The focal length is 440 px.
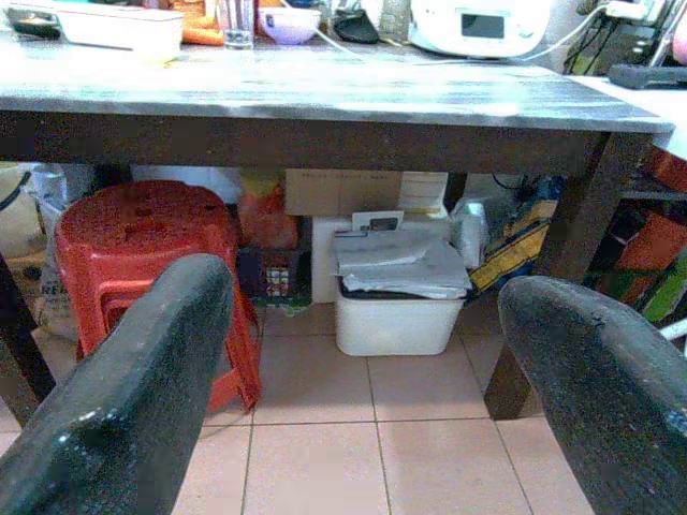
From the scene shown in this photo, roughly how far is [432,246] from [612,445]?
3.486 feet

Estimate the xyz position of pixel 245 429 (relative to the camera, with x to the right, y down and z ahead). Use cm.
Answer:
(-22.7, 38.6, 95.5)

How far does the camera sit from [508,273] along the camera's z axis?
1.12 metres

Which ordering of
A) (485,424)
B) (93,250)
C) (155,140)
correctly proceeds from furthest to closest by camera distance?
1. (485,424)
2. (93,250)
3. (155,140)

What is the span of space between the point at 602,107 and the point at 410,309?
0.59 metres

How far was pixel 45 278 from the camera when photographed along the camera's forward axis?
3.446ft

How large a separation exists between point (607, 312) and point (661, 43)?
3.519 ft

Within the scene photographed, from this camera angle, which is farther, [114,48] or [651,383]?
[114,48]

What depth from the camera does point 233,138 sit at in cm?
56.8

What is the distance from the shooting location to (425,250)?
1.09m

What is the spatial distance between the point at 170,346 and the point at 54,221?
3.968 ft

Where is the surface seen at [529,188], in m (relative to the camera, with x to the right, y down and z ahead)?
(0.529, -0.194, 1.270)

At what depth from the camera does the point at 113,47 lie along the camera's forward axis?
0.79 meters

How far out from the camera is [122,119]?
0.54 meters

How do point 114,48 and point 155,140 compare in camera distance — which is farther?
point 114,48

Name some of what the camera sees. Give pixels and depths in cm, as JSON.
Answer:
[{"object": "red stool", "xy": [151, 252], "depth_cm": 71.1}]

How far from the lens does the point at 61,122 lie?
0.54m

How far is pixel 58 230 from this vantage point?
74.1 centimetres
